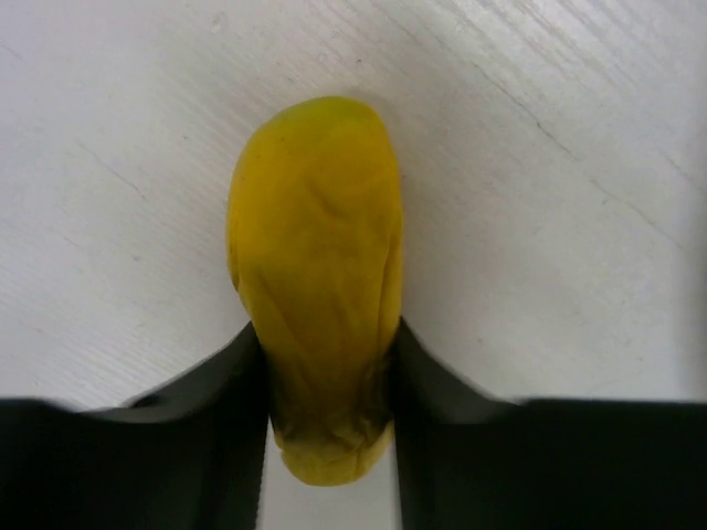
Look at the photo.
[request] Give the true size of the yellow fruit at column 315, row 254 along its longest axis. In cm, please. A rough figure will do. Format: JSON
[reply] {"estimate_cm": 10}
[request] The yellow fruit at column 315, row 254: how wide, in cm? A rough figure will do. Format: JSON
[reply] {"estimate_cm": 4}
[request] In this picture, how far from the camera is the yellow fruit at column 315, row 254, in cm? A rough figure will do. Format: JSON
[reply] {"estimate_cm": 10}
